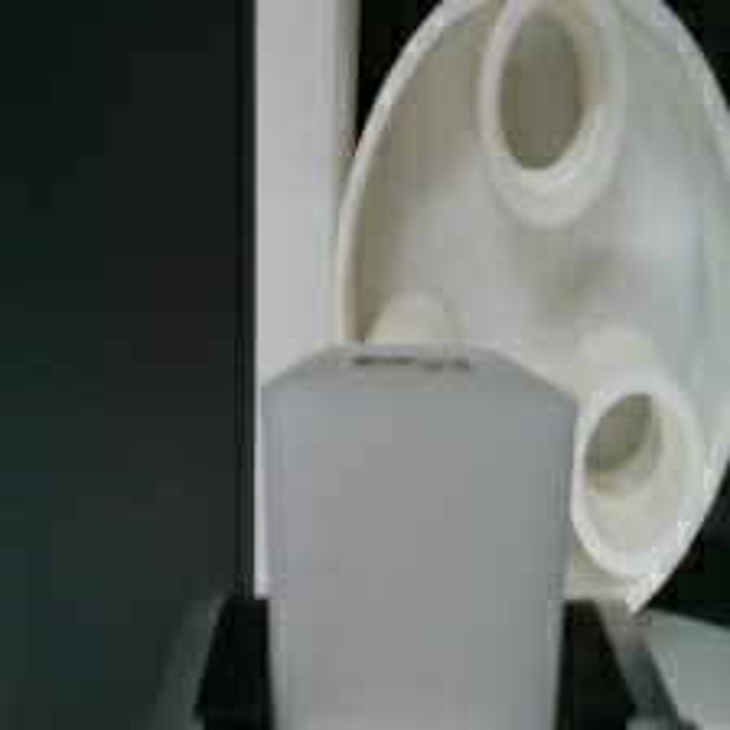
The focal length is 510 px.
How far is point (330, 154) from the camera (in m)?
0.133
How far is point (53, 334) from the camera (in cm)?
18.7
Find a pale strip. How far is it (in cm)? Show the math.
Pixel: (307, 164)
Edge pixels: (255, 193), (340, 193)
Size in pixels = 340 - 255 = 85 px
Physical size: about 2.2 cm
Depth = focal length * physical size / size in pixels = 510 * 2.2 / 85 = 13.2 cm
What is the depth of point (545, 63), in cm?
13.8
